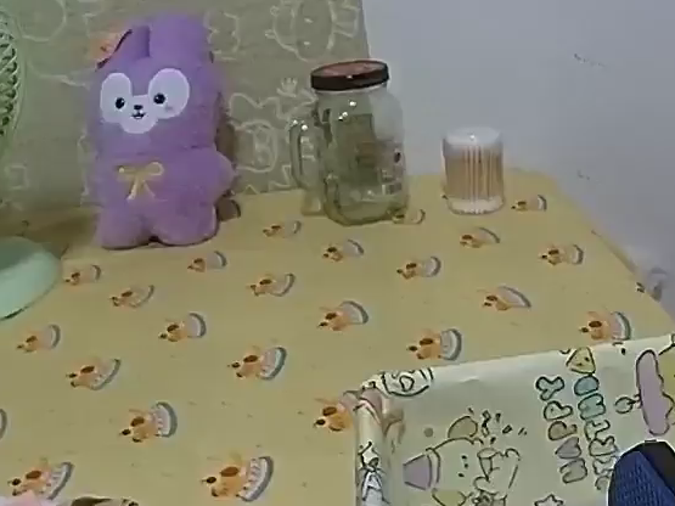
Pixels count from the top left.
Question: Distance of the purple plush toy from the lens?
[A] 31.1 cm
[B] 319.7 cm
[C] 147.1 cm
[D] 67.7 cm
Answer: D

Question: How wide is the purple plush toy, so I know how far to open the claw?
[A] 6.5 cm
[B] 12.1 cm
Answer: B

